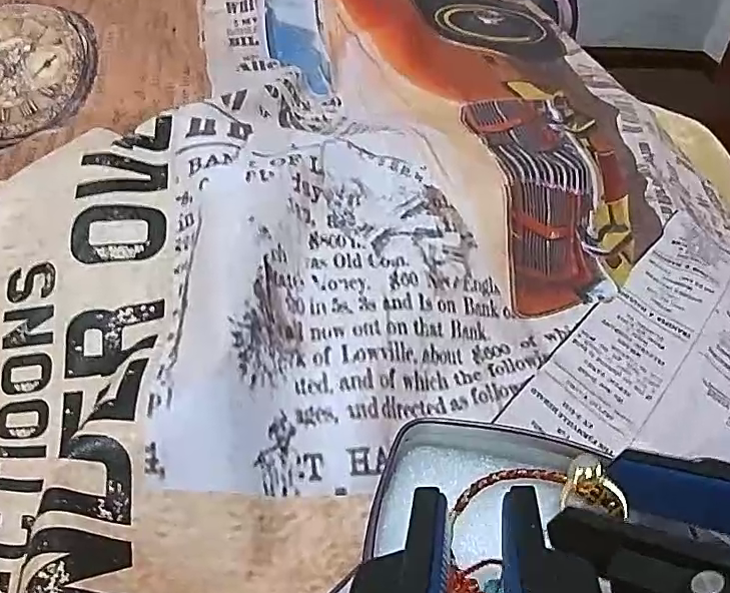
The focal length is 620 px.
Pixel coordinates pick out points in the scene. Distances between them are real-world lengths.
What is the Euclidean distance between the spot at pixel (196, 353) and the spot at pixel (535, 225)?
approximately 17.5cm
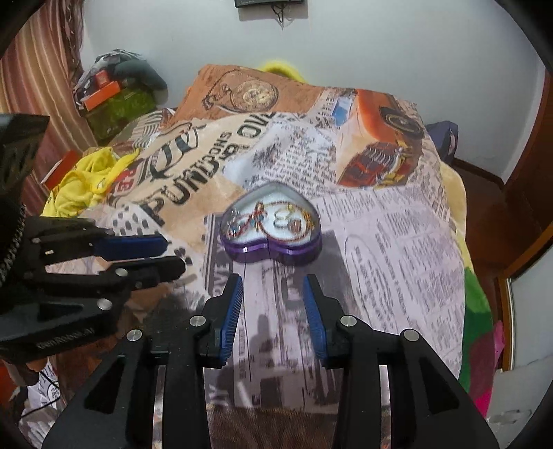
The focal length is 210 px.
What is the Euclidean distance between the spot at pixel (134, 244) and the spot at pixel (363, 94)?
approximately 74.2cm
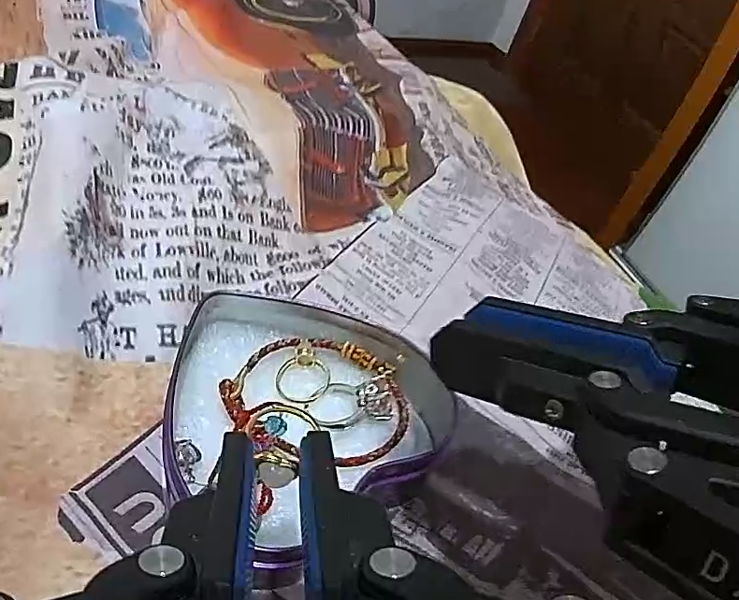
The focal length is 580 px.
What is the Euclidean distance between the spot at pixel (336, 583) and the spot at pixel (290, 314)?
approximately 14.3cm
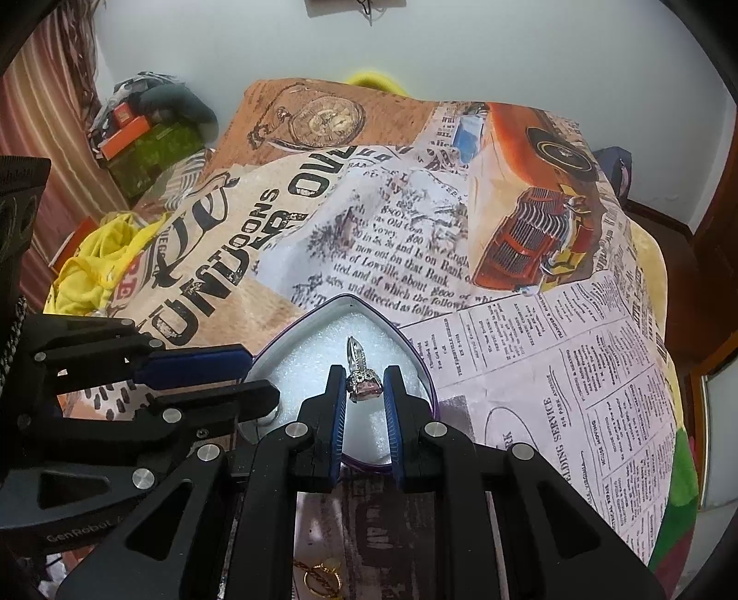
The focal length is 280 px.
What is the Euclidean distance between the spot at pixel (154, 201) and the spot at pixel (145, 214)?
approximately 8.2cm
